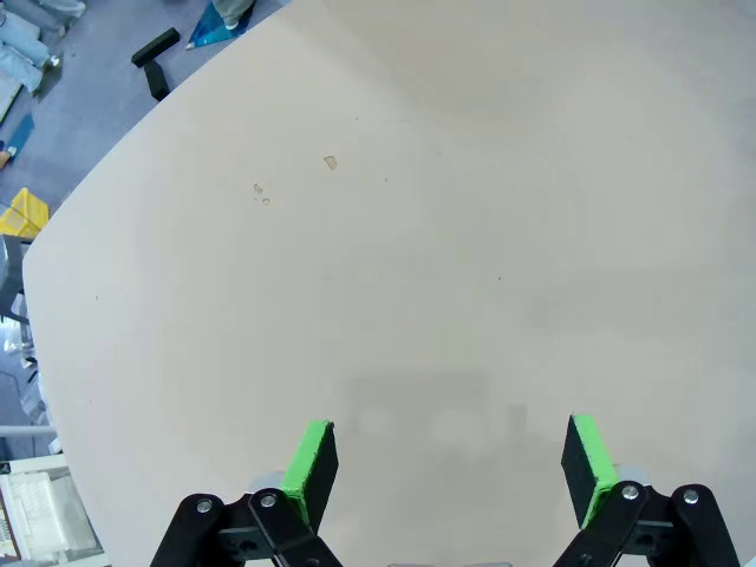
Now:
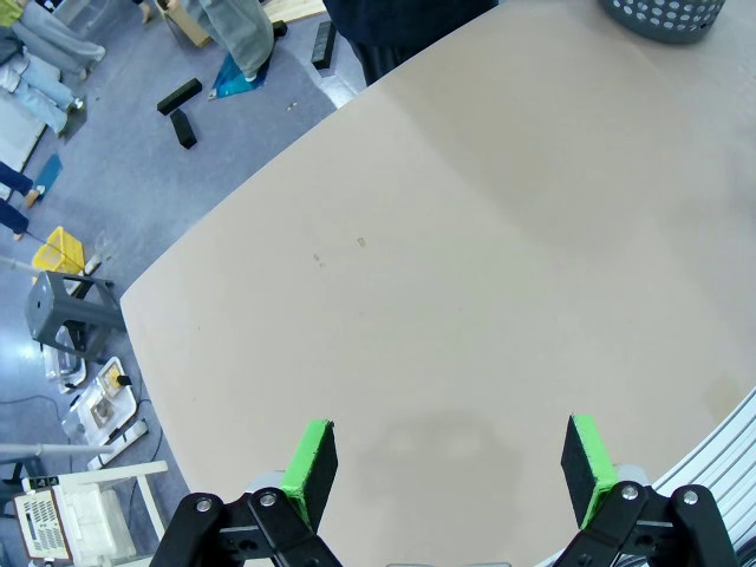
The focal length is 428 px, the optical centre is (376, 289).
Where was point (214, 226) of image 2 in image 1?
[127, 152]
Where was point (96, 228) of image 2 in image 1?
[62, 189]
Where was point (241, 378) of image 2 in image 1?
[143, 377]
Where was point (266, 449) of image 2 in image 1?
[177, 488]
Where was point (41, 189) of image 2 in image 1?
[13, 151]
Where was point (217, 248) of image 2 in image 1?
[127, 183]
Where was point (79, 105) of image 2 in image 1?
[55, 63]
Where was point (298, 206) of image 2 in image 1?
[238, 113]
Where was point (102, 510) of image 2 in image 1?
[53, 502]
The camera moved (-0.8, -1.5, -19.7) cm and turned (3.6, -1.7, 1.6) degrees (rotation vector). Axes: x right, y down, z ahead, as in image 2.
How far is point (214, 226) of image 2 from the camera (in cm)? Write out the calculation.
Same point in image 1: (127, 152)
Lens distortion: too large to triangulate
Estimated depth ≈ 56.5 cm
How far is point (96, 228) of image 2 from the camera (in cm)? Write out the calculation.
Same point in image 1: (62, 189)
Lens distortion: too large to triangulate
Estimated depth ≈ 198.1 cm
